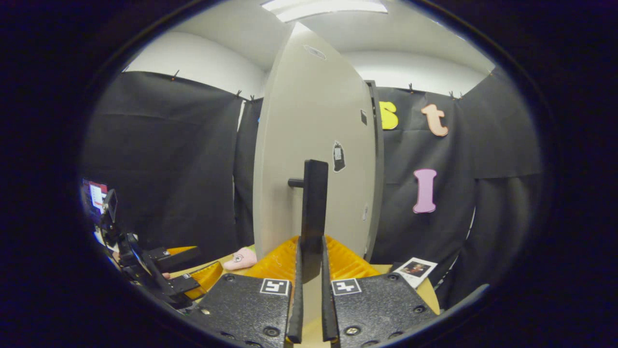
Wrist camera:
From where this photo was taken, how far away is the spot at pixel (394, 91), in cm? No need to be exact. 75 cm
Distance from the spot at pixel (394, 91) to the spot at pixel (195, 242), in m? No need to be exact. 1.64 m
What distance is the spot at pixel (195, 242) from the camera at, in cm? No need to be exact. 67 cm
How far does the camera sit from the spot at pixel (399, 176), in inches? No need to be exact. 28 in
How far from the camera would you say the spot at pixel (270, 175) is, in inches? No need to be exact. 5 in
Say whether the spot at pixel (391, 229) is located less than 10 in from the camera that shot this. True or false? false
